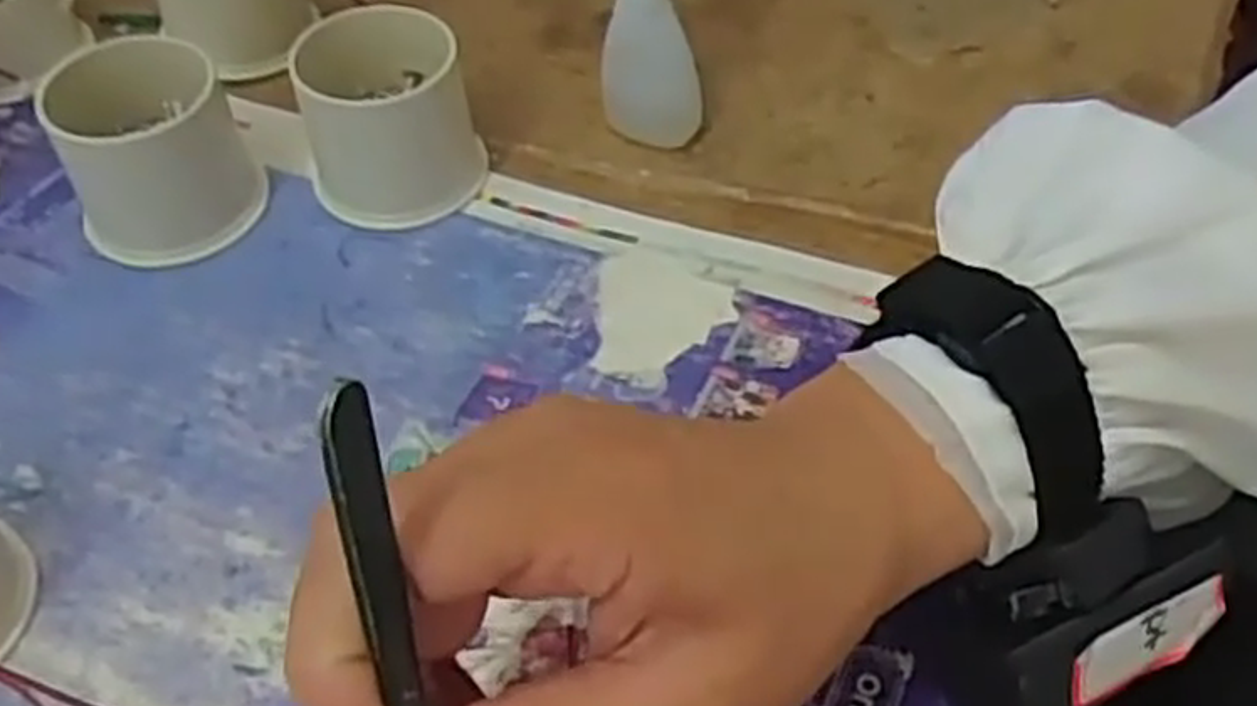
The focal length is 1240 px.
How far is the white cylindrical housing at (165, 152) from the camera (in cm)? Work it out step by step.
Edge pixels: (104, 40), (195, 262)
Actual span ≈ 7.6 cm
Apparent span = √((195 - 104)² + (262 - 40)²) = 240 px
Depth = focal length × actual span / apparent span = 1240 × 7.6 / 240 = 39.3 cm
